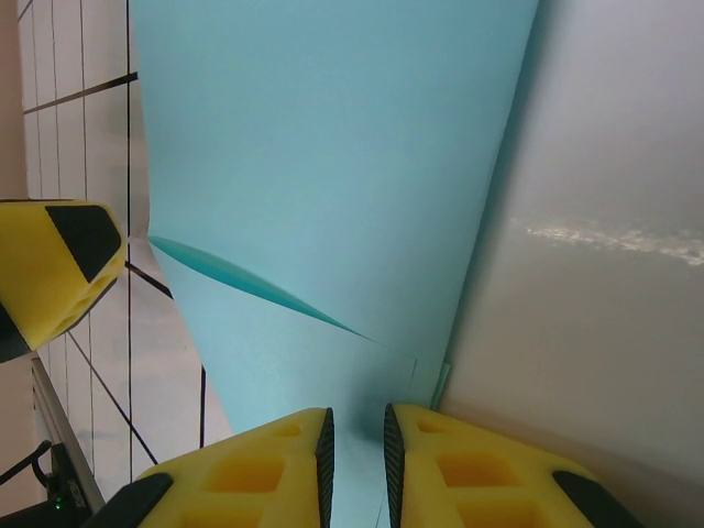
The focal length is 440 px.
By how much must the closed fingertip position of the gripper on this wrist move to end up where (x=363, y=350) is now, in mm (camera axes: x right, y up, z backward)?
(1, 15, -10)

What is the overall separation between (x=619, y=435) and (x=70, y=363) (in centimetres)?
45.6

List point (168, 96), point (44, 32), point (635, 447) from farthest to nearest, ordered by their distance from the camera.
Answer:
point (44, 32), point (168, 96), point (635, 447)

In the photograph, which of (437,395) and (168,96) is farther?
(168,96)

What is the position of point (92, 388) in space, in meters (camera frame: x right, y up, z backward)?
(-0.203, -0.094, -0.338)

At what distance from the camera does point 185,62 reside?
0.17 metres

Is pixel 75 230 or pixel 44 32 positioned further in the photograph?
pixel 44 32

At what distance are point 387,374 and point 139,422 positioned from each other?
0.21 metres

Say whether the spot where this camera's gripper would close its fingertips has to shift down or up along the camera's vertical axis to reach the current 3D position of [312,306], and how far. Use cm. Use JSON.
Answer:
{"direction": "up", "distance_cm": 2.4}

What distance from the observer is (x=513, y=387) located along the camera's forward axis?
0.08m

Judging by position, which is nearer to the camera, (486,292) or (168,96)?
(486,292)

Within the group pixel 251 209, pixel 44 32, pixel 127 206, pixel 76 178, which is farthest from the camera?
pixel 44 32

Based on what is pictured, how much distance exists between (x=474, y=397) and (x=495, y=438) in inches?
0.51

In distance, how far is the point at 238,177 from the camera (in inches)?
5.70

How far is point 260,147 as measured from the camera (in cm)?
13.4

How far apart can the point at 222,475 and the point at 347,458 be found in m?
0.05

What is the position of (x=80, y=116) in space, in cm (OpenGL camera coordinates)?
(-19.3, 10.9, -30.7)

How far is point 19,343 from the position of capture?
0.527ft

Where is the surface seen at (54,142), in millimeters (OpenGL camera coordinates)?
(-267, 113, -386)

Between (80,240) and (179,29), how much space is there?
0.09 m

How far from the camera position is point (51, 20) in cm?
35.8

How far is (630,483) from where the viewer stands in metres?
0.07

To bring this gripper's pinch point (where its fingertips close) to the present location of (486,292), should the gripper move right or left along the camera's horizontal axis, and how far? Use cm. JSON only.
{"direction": "right", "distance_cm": 2.3}

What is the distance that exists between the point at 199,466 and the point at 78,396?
39.7 centimetres

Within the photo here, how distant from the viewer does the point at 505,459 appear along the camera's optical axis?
0.07 metres

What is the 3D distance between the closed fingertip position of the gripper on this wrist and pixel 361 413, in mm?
13

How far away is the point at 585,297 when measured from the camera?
6.9 cm
